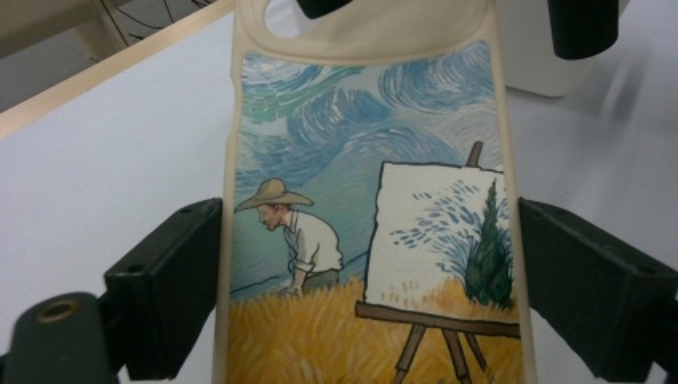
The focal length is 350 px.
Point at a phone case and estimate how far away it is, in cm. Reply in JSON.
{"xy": [373, 292], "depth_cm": 7.9}
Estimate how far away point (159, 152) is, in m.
0.274
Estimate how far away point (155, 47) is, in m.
0.431
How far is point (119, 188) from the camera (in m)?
0.253
